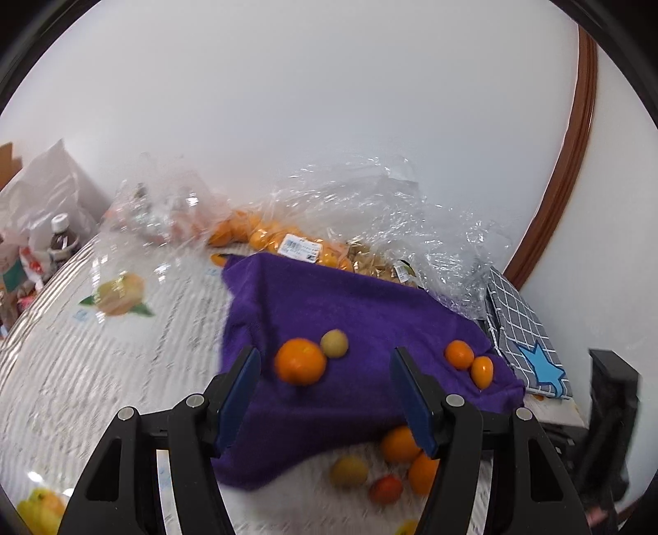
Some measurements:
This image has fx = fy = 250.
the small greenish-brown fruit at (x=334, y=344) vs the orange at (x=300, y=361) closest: The orange
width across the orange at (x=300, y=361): 40 millimeters
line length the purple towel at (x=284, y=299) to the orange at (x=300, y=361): 112 millimeters
